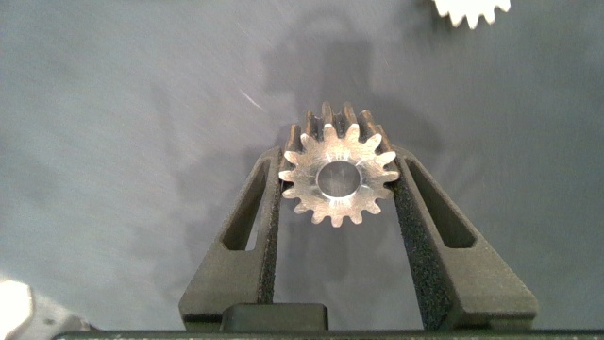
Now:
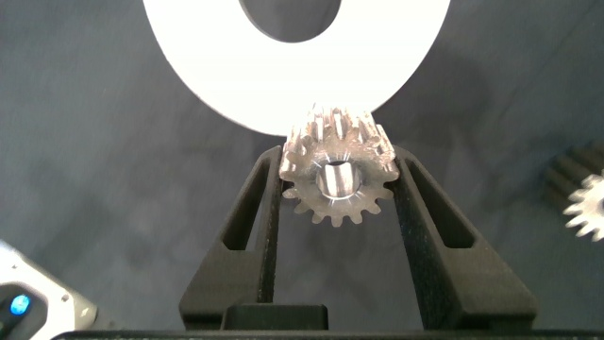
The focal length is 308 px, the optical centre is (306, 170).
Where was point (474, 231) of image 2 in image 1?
on the gripper
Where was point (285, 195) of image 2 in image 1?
on the gripper
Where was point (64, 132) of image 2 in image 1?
out of view
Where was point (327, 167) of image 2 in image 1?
moved
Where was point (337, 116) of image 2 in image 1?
moved
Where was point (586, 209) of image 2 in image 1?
out of view
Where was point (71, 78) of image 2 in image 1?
out of view
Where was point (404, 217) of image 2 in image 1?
on the gripper
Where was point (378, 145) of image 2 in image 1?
moved
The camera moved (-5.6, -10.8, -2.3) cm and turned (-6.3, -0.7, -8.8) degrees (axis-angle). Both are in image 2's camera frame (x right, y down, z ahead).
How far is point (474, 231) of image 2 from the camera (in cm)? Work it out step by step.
Same point in image 1: it moves with the camera, so can't triangulate
Depth by eye ≈ 8.0 cm
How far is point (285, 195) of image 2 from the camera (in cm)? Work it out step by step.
Same point in image 1: it moves with the camera, so can't triangulate
Depth by eye ≈ 11.2 cm
